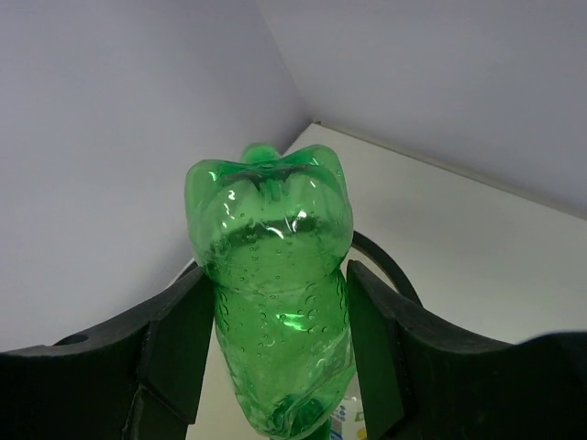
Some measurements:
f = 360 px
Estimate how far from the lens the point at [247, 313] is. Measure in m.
approximately 0.129 meters
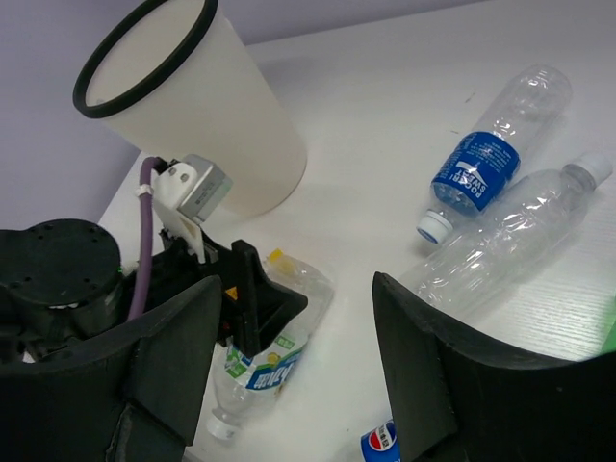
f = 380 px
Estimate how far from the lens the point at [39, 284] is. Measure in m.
approximately 0.199 meters
